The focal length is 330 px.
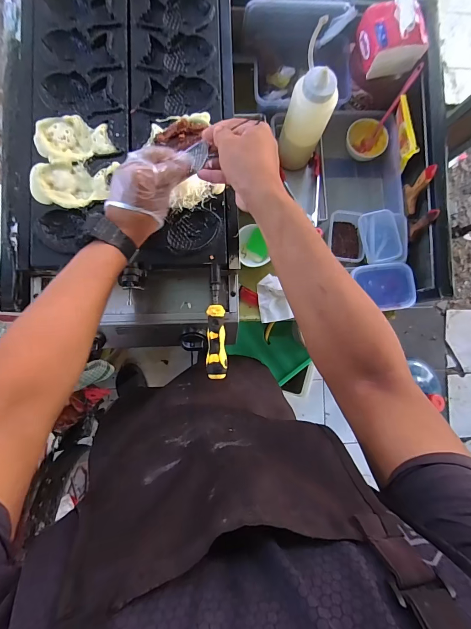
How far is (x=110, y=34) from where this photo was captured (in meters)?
0.56

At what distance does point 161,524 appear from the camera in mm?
232

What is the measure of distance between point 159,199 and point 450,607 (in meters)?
0.47

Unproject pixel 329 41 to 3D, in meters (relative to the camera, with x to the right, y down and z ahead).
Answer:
(0.190, -0.552, 0.661)

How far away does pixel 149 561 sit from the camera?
0.644 ft

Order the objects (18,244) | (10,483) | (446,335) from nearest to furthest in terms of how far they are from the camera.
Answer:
(10,483) → (18,244) → (446,335)

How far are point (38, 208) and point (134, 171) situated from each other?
0.707 feet

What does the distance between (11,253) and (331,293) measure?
1.704ft

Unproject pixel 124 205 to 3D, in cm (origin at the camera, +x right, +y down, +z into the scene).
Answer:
(-14.4, -14.1, 42.4)

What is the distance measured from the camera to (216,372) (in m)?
0.53

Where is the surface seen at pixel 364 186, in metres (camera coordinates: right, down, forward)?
(0.309, -0.308, 0.782)

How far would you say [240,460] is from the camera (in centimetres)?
28.0

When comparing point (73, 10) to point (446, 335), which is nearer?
point (73, 10)

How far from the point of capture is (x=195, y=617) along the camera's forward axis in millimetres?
172

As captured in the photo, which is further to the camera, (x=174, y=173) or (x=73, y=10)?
(x=73, y=10)

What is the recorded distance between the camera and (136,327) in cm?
59.7

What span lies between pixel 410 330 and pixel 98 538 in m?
1.54

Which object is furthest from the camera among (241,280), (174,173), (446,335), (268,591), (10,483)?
(446,335)

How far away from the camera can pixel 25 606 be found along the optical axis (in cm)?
17.5

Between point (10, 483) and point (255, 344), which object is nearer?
point (10, 483)

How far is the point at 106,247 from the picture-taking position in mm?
407

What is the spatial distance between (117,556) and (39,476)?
995 mm

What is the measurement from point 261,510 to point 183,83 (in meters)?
0.64
